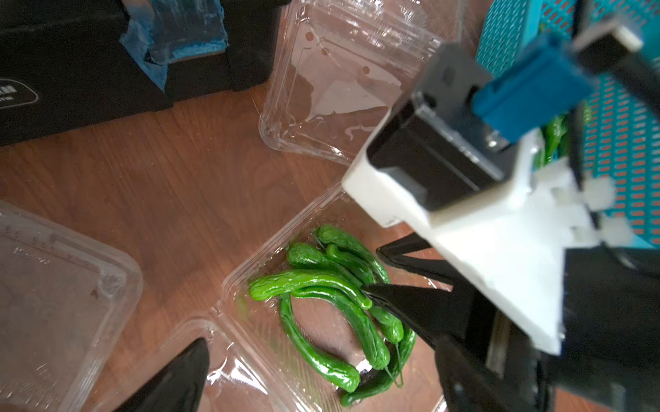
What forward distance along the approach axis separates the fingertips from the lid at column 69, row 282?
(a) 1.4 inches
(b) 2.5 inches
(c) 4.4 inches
b
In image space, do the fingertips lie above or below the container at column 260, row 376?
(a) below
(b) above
b
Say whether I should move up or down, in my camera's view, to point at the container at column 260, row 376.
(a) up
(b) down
b
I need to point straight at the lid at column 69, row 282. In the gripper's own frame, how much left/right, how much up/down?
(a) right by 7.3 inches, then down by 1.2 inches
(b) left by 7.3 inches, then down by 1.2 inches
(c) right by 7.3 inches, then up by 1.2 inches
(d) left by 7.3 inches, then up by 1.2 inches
b
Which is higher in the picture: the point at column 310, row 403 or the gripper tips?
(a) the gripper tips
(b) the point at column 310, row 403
a
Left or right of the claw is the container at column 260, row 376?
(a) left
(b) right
a
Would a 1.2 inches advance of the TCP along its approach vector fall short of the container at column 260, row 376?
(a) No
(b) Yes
b
